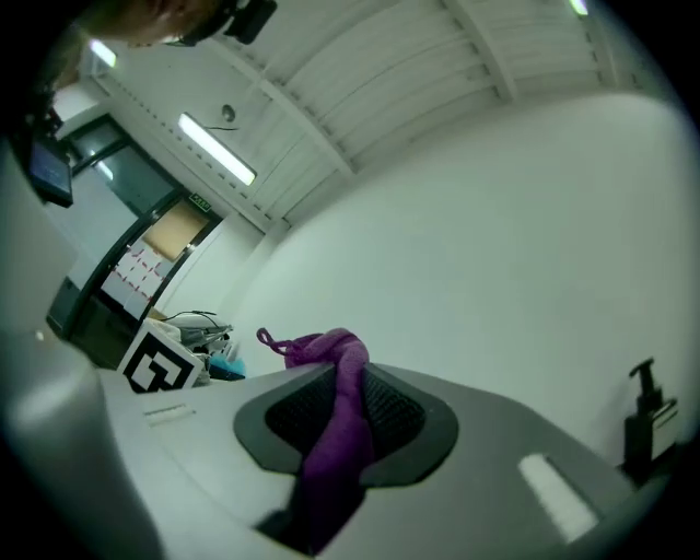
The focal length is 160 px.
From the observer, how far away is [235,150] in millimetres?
1611

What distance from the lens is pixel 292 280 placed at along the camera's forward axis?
1005 millimetres

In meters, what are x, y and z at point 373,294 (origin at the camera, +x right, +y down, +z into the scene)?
(0.067, 0.047, 0.490)

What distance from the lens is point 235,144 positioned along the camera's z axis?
1.549 metres

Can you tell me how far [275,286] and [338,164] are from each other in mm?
1484

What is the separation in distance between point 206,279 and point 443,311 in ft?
7.757

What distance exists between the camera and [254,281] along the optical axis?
70.34 inches

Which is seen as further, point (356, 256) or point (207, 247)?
point (207, 247)

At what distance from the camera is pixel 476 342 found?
244mm

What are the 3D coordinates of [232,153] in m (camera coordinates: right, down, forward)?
(-1.336, -1.414, 1.352)

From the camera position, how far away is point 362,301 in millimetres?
504

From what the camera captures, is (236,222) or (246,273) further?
(236,222)

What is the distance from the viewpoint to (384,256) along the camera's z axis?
560 mm

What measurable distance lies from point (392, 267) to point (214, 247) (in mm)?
2386

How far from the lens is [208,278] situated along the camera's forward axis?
1.658 m

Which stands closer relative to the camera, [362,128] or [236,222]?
[362,128]

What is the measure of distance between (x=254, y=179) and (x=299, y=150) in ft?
2.105
